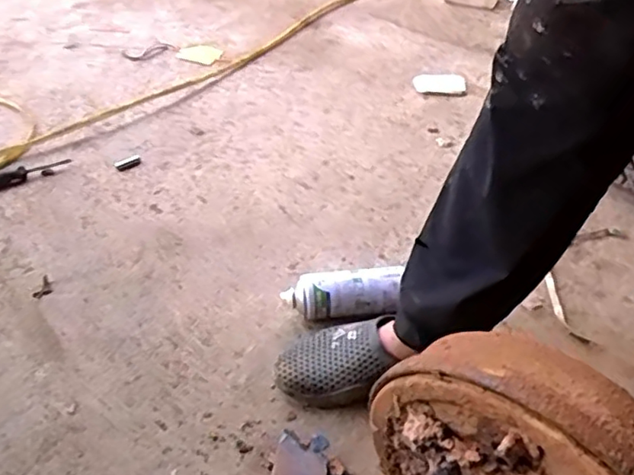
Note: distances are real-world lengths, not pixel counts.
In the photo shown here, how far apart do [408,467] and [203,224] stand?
1.860 ft

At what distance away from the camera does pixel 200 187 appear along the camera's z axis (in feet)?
3.614

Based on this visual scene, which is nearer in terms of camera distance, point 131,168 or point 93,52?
point 131,168

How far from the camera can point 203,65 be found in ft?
4.637

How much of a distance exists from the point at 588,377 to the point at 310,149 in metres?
0.804

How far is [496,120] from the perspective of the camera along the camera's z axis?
0.559 m

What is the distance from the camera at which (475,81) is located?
53.07 inches

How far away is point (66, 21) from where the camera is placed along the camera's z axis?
1.585m

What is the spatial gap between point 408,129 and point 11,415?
0.874 meters

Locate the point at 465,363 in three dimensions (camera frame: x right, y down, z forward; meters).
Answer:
(0.120, 0.102, 0.491)

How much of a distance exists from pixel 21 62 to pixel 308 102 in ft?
2.266

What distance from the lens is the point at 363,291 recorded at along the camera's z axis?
2.806 feet

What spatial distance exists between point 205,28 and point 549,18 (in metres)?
1.238

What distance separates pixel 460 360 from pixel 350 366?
286mm

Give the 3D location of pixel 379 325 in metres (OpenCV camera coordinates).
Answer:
(0.083, 0.116, 0.797)

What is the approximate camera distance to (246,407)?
0.781 m

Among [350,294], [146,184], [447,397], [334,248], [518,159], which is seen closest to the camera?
[447,397]

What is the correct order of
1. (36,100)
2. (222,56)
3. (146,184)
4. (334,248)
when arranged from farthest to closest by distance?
(222,56) > (36,100) > (146,184) > (334,248)

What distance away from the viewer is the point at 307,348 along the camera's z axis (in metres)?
0.797

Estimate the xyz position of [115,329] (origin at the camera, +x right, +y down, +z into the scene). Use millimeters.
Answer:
(-289, 132, 865)

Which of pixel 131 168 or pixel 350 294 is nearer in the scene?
pixel 350 294

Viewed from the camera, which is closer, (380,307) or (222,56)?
(380,307)

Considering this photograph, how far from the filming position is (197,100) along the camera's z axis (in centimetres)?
130.9
